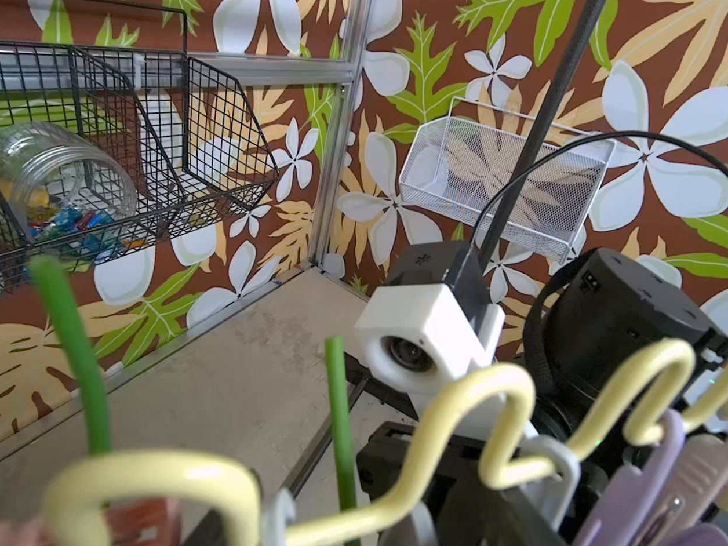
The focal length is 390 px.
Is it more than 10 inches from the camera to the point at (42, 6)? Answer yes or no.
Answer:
Yes.
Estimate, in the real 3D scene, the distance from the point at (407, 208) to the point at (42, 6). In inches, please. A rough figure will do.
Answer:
23 inches.
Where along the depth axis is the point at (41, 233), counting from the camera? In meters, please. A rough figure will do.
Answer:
0.32 meters.
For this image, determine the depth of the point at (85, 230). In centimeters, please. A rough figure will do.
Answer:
33 centimeters.
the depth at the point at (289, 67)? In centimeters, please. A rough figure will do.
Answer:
57 centimeters.
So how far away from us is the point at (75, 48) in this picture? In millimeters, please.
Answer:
337 millimeters.
